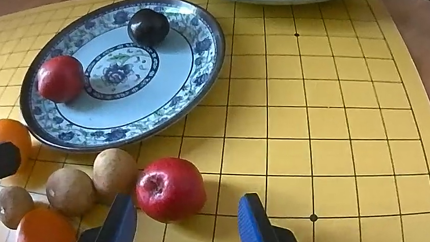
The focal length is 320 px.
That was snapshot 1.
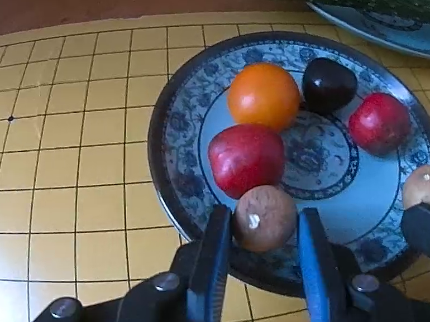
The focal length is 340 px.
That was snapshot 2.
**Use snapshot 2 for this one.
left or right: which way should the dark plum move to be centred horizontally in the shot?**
Left.

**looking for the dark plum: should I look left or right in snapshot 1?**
Left.

